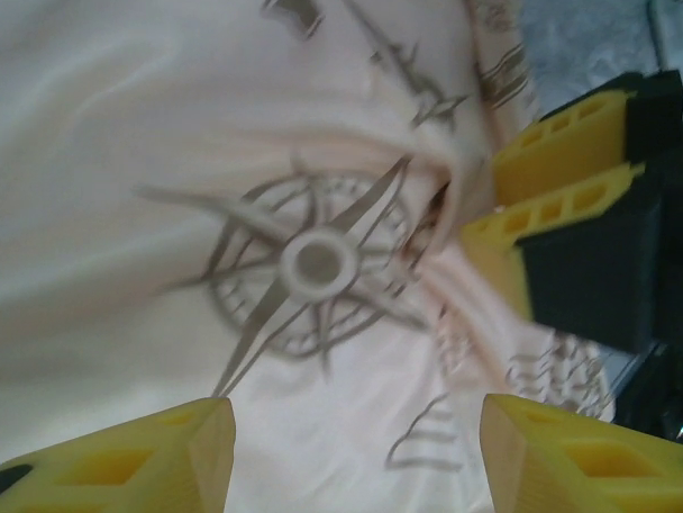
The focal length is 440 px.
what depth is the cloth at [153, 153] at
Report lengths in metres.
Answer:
around 0.146 m
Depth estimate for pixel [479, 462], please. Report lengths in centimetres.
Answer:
around 20.8 cm
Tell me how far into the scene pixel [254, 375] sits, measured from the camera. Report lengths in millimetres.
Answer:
around 155 mm
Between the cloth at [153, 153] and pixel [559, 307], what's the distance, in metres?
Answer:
around 0.142 m
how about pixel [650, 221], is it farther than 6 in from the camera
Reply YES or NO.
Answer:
NO
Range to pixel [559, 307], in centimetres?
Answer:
around 14.0 cm
